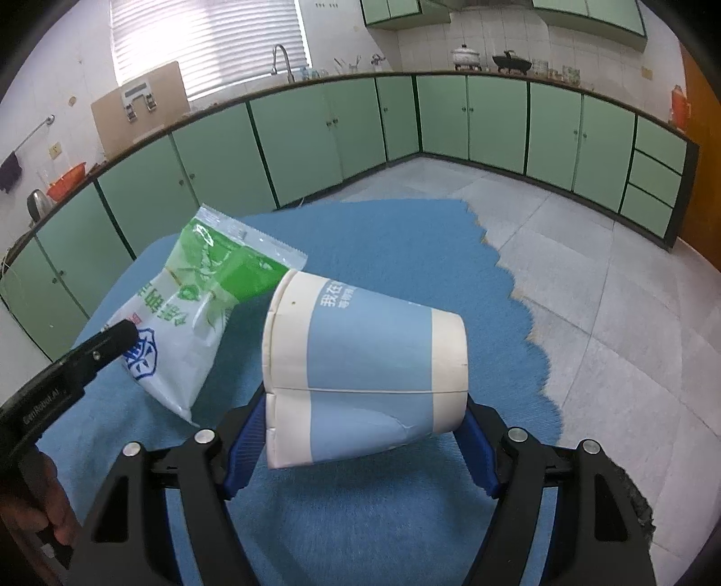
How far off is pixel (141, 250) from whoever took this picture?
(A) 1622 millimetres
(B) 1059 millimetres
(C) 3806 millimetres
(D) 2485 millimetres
B
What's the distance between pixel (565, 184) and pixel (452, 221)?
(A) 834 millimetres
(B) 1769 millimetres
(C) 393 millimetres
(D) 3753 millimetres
B
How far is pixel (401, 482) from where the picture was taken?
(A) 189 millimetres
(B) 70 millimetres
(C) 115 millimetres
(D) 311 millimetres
C
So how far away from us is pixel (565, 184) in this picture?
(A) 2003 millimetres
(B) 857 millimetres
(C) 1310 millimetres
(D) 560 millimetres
C
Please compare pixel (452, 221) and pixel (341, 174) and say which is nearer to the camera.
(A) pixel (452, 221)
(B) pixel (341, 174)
A
